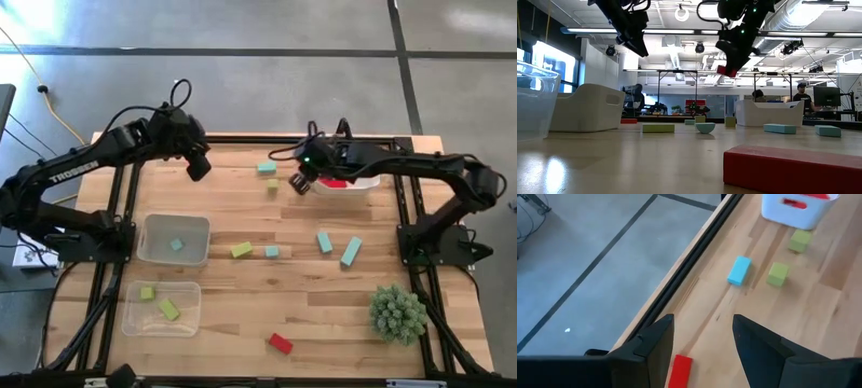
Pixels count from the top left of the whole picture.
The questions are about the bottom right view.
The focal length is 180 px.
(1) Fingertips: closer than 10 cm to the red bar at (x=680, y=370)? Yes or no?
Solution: no
